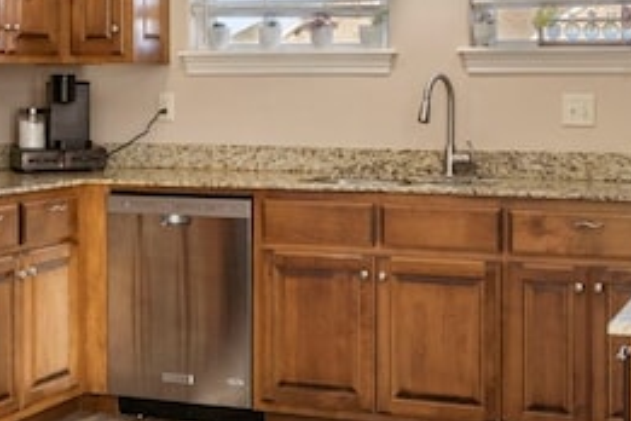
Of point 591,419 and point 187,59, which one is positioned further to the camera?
point 187,59

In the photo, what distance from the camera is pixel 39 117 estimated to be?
5.02m

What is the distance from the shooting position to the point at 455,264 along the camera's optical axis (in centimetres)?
416

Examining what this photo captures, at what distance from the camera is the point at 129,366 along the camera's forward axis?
460 centimetres

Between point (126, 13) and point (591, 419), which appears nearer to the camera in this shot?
point (591, 419)

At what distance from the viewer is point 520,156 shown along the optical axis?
4.58 metres

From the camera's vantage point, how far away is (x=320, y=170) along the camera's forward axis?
16.0 ft

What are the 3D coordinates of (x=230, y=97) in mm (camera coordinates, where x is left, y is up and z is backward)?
(345, 458, -5030)

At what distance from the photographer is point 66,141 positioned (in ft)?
16.7

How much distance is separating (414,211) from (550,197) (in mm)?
467

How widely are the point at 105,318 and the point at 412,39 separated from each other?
155cm

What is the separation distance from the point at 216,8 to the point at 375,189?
1261 mm

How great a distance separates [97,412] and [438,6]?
1999 mm

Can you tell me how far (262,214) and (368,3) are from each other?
1.00m

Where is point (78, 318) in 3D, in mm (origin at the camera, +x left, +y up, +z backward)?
(872, -392, -4623)

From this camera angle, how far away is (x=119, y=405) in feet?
15.4

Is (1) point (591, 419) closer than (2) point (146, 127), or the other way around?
(1) point (591, 419)

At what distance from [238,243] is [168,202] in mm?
308

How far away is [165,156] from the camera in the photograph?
5126mm

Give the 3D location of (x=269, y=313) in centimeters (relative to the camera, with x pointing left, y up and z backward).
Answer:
(16, -36, -442)

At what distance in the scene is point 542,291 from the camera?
405 centimetres
